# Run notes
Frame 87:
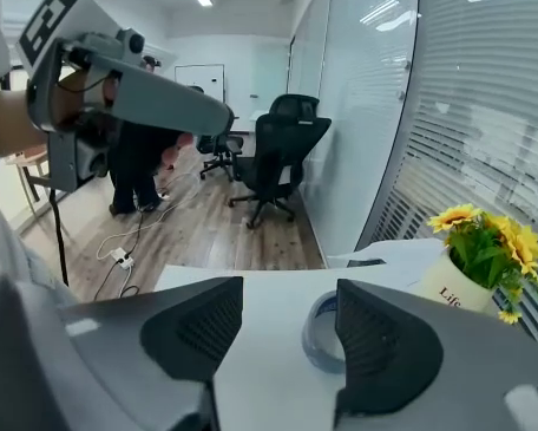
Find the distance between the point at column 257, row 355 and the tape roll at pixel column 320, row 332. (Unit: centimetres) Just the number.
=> 8
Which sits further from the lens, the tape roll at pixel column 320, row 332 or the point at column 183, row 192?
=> point at column 183, row 192
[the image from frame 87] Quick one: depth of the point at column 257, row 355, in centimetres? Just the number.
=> 19
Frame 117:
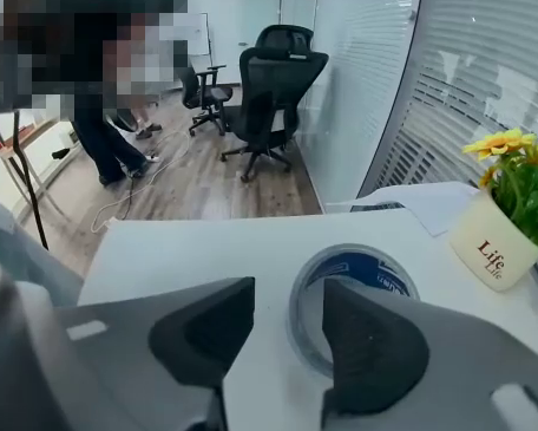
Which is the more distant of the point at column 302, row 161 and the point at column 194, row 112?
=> point at column 194, row 112
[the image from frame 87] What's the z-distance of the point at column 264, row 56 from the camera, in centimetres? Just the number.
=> 314
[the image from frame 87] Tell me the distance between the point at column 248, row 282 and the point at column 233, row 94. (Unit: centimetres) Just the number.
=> 452
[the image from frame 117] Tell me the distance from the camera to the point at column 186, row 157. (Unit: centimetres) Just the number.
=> 161
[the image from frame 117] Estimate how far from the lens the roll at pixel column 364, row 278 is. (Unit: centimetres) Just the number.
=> 13
